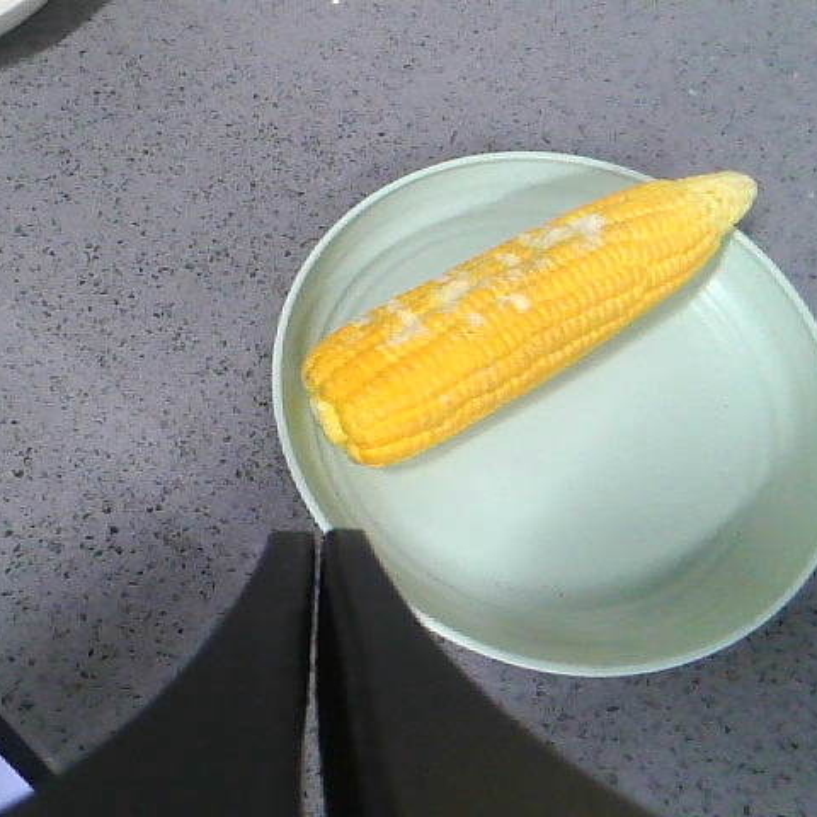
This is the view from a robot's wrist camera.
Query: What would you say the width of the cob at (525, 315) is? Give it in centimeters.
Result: About 4.7 cm
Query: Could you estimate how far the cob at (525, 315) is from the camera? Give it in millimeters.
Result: About 270 mm
